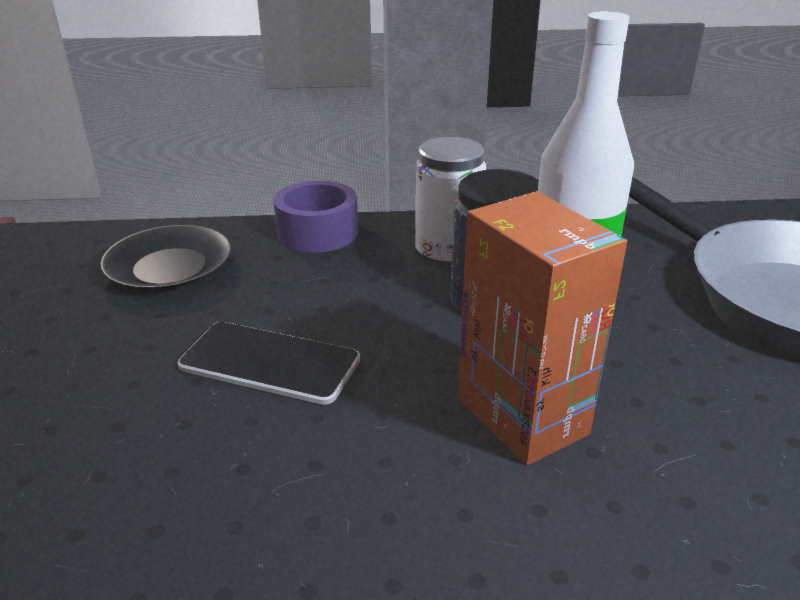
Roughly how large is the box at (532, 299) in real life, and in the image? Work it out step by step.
Physical size ≈ 19.7 cm
Edges: (505, 444), (552, 200)
Size in pixels = √((552 - 505)² + (444 - 200)²) = 248 px
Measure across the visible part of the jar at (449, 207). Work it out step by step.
Physical size ≈ 14.0 cm
Edges: (449, 262), (451, 137)
Size in pixels = √((451 - 449)² + (262 - 137)²) = 125 px
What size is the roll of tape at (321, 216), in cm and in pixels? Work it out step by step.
Physical size ≈ 9.7 cm
Edges: (275, 219), (357, 214)
Size in pixels = √((357 - 275)² + (219 - 214)²) = 82 px
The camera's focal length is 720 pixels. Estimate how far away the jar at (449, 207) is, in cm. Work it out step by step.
Distance = focal length × physical size / size in pixels = 720 × 14.0 / 125 = 80.6 cm
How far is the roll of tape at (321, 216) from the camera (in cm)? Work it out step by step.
Distance = focal length × physical size / size in pixels = 720 × 9.7 / 82 = 85.2 cm
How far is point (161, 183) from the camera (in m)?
2.854
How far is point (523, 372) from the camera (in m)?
0.528
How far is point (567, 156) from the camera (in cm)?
57.6
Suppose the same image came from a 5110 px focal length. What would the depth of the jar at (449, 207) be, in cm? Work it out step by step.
Distance = focal length × physical size / size in pixels = 5110 × 14.0 / 125 = 572.3 cm
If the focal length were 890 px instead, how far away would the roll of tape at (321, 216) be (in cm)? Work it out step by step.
Distance = focal length × physical size / size in pixels = 890 × 9.7 / 82 = 105.3 cm
